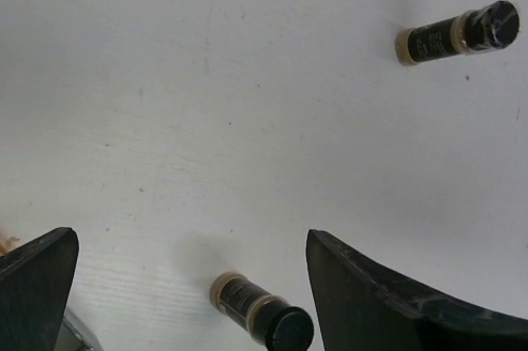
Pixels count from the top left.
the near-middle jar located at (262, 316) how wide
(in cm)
3.5 centimeters

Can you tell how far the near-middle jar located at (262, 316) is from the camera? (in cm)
31.4 centimeters

